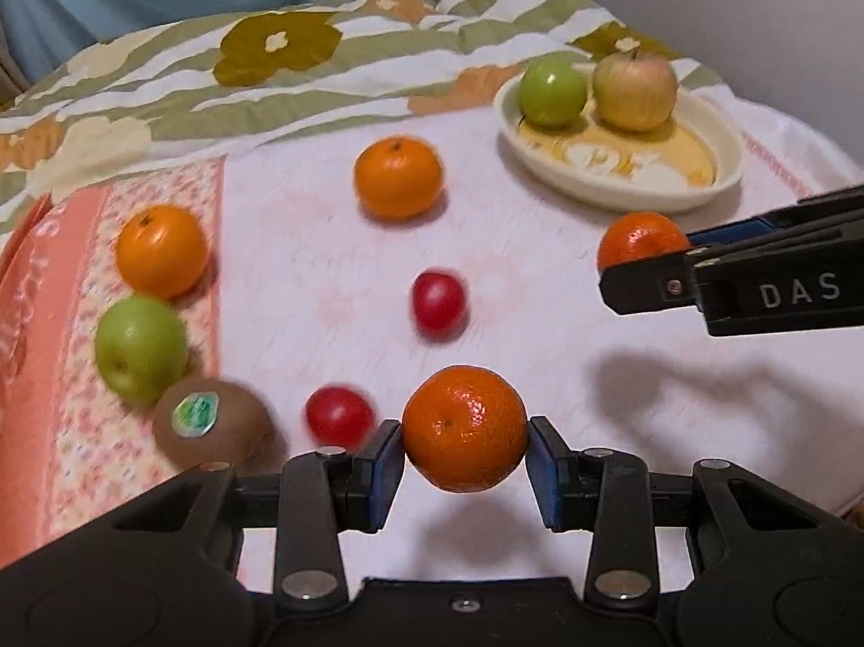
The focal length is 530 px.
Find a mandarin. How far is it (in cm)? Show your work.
Location: (465, 428)
Edges: (420, 474), (510, 385)
Size in pixels = √((510 - 420)² + (474 - 385)²) = 127 px
Physical size ≈ 3.4 cm
Depth = focal length · physical size / size in pixels = 530 · 3.4 / 127 = 14.2 cm
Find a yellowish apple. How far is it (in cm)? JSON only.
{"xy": [635, 92], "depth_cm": 37.2}
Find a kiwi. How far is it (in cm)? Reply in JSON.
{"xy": [213, 430], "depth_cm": 19.9}
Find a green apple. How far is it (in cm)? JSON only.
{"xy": [551, 94], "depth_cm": 38.3}
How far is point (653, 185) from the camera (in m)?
0.36
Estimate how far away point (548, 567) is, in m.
0.20
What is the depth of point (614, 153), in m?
0.39
